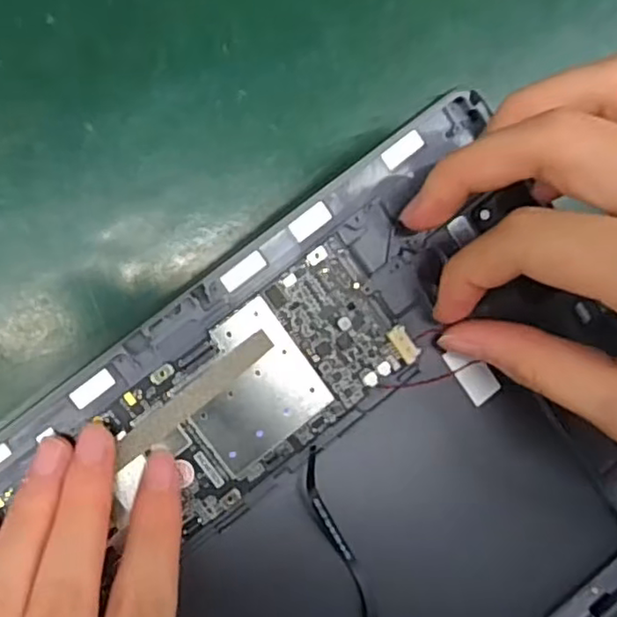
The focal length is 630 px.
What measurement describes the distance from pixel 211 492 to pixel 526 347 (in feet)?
0.320

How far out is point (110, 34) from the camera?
0.199 meters

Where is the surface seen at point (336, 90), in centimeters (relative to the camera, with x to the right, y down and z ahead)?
(0.7, -7.2, 22.1)

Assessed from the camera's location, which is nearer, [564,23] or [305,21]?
[305,21]

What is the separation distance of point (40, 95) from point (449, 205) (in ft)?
0.421

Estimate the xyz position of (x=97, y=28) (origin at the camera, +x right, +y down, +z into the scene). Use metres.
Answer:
(-0.069, -0.089, 0.197)

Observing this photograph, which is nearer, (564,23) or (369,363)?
(369,363)

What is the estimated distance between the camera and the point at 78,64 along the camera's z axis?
19.5 cm

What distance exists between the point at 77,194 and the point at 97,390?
2.59 inches

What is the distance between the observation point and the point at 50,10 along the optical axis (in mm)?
193

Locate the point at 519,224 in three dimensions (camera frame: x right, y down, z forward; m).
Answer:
(0.050, -0.020, 0.171)

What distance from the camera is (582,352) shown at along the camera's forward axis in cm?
18.4

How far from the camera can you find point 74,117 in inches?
7.66

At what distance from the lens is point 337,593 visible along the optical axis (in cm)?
20.1

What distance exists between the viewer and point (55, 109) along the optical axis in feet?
0.632

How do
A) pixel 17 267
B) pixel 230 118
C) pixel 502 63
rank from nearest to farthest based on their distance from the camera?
pixel 17 267
pixel 230 118
pixel 502 63

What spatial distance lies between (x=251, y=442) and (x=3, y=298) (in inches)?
3.54

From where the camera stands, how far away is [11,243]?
18.7 centimetres

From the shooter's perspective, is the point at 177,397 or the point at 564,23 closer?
the point at 177,397

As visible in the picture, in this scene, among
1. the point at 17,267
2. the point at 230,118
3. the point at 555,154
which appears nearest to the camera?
the point at 555,154

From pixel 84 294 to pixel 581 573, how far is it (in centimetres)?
18.6

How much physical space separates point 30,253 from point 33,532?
8.8 cm

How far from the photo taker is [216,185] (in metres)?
0.208
